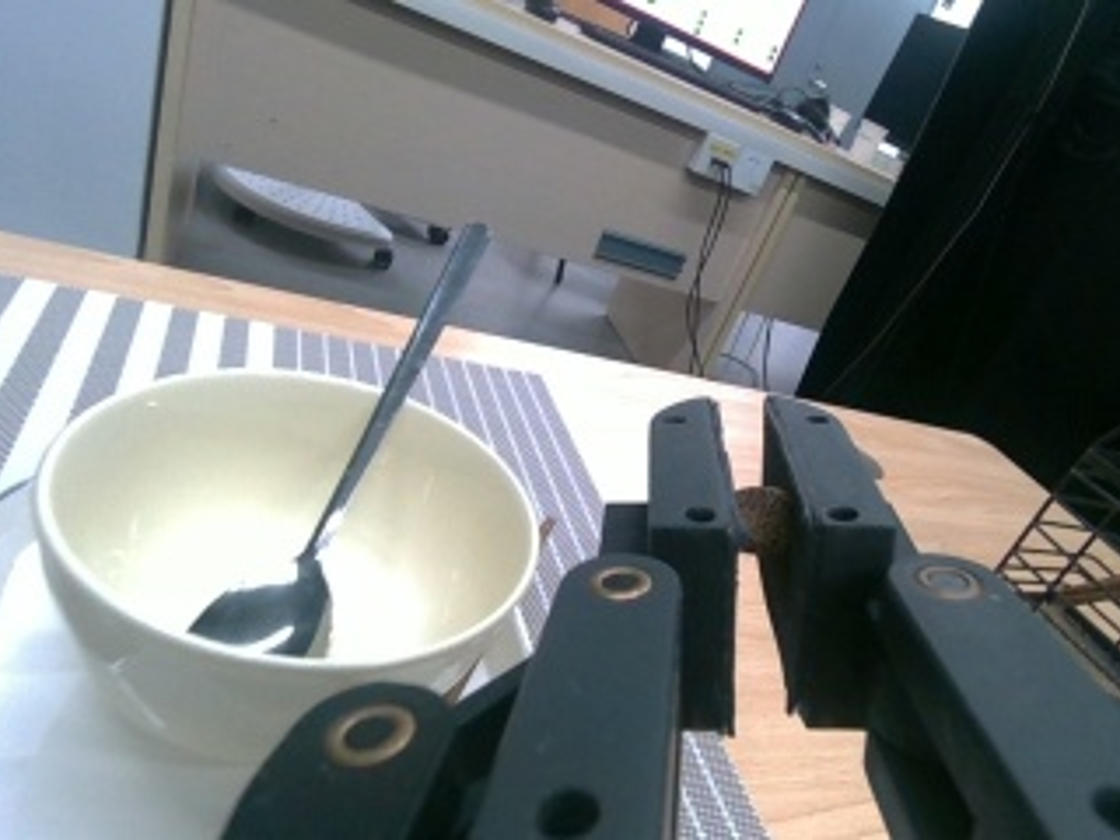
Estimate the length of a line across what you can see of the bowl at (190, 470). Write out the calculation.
True span ≈ 11.9 cm
Edges: (66, 623), (500, 462)
Span in pixels = √((500 - 66)² + (623 - 462)²) = 463 px
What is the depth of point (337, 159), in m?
1.373
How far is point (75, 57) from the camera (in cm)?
111.0
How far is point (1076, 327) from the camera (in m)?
1.505
